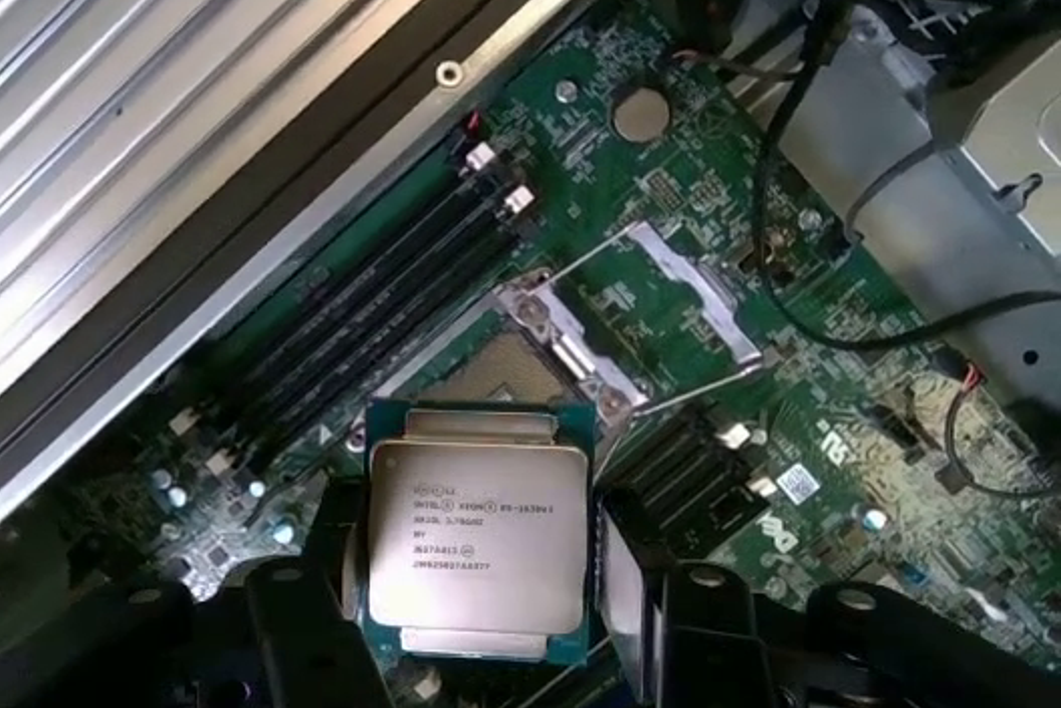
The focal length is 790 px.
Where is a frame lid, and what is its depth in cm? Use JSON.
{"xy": [646, 306], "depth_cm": 29.9}
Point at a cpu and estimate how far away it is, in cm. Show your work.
Position in the image: (477, 542)
Edges: (475, 656), (482, 405)
Apparent size = sqrt((482 - 475)^2 + (656 - 405)^2) = 251 px
True size ≈ 4.3 cm
Distance from the camera = focal length * true size / apparent size = 790 * 4.3 / 251 = 13.5 cm
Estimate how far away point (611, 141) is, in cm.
29.5
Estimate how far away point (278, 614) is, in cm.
9.2
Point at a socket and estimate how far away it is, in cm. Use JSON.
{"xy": [489, 369], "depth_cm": 30.1}
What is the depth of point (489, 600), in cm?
13.6
